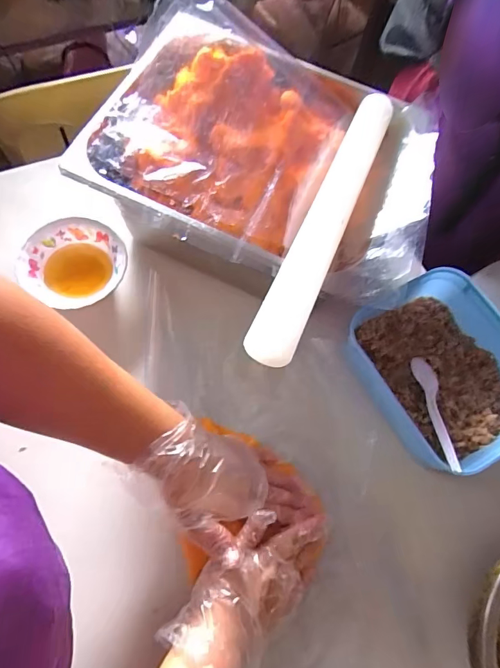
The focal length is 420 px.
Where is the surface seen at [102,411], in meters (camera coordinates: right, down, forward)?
(-0.114, 0.060, 0.323)

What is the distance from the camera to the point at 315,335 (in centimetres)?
48.5

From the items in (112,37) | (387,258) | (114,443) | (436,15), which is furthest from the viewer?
(112,37)

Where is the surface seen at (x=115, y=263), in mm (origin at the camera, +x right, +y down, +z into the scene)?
(-164, -86, 509)

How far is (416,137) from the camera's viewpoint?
448 mm

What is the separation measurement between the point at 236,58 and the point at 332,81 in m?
0.113

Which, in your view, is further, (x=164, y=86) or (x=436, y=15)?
(x=436, y=15)

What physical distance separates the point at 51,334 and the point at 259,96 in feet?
1.016

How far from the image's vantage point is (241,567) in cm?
35.2

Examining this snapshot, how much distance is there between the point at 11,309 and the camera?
28.3cm

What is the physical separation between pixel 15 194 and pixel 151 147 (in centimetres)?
26.2

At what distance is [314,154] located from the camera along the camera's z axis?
455 mm

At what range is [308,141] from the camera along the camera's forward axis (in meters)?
0.456

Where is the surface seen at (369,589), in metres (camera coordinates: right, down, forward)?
(0.118, 0.251, 0.410)

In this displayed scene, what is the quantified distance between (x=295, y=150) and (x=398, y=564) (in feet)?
1.421

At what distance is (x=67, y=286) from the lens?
511mm

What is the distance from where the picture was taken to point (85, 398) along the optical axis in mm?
315

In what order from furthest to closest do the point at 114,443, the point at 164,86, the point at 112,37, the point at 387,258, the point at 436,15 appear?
the point at 112,37
the point at 436,15
the point at 164,86
the point at 387,258
the point at 114,443

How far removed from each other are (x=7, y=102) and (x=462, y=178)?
65.9 centimetres

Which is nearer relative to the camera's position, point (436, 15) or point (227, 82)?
point (227, 82)

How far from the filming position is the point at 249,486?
393 millimetres

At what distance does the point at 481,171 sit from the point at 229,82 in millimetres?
330

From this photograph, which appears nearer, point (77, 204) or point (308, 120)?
point (308, 120)
